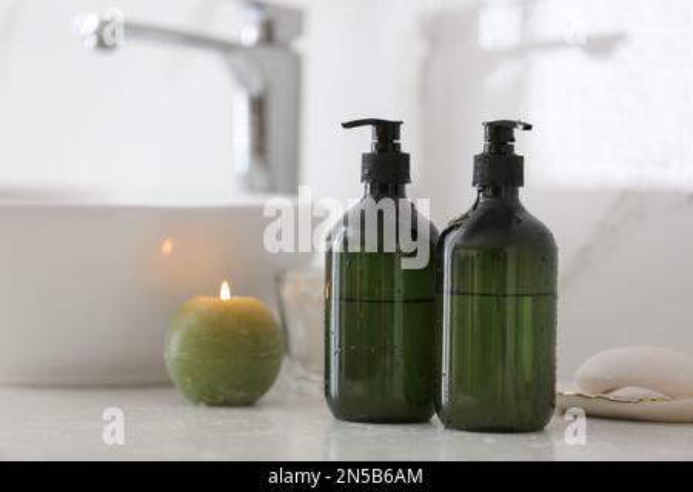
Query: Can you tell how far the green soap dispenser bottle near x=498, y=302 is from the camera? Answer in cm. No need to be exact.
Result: 131 centimetres
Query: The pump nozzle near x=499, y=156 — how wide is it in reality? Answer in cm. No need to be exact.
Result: 4 centimetres
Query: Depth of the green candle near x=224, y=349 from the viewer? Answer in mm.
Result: 1424 millimetres
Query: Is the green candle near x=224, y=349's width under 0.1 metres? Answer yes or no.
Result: yes
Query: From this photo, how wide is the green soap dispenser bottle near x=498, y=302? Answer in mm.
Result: 73 millimetres
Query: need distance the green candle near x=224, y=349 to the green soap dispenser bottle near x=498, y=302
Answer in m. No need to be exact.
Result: 0.22 metres
